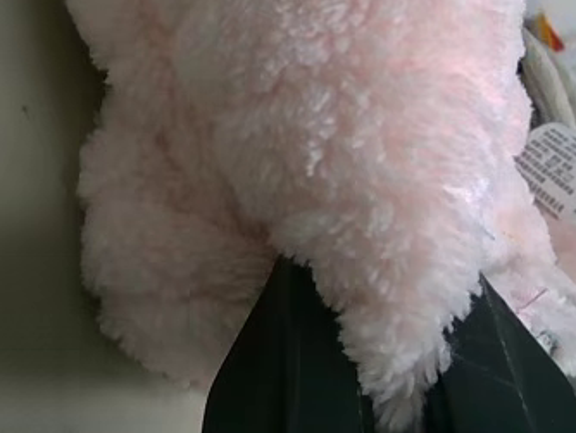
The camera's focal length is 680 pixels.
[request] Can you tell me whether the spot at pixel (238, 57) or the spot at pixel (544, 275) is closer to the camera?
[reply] spot at pixel (238, 57)
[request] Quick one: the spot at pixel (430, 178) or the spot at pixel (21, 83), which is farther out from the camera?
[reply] spot at pixel (21, 83)
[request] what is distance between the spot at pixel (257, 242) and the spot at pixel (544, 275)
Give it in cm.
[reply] 4.6
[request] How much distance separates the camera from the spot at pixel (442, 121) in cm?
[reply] 6.7
